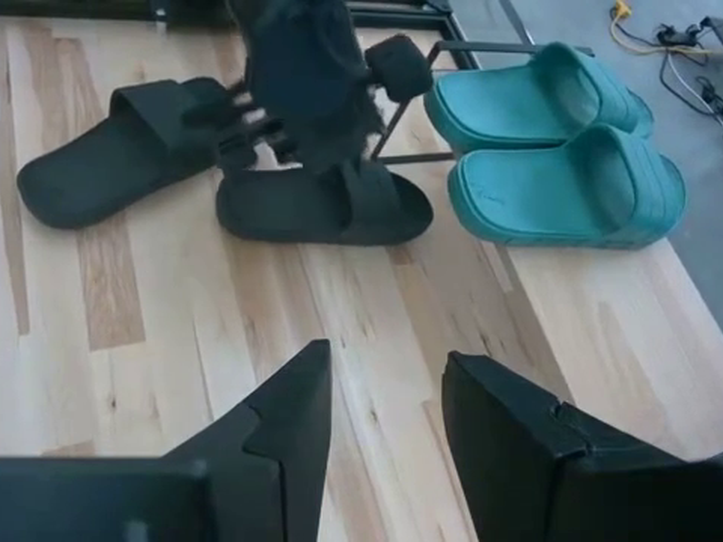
If I drew a straight line from the slide seen at column 324, row 208 to the point at column 29, row 362, how long would it be (cm)?
30.7 centimeters.
How far does the camera sit from the point at column 360, row 520 (cm)?
43.0 centimeters.
Compare the depth of the slide seen at column 324, row 208 and the point at column 29, row 362. Which is farther?
The slide seen at column 324, row 208.
As seen in the photo, which lies farther from the camera: the point at column 420, row 479 or the point at column 704, row 39?
The point at column 704, row 39.
Looking at this photo, what's the depth of the point at column 324, row 264 (cm)?
52.9 centimeters.
depth of the point at column 479, row 300
Use cm.
57.6 centimeters.
How long would a straight line from the point at column 657, row 51 to the point at column 479, row 300 be (cm)?
283.2 centimeters.
Tell me the distance from the camera to the point at column 657, row 51. Use cm.
268.5 centimeters.
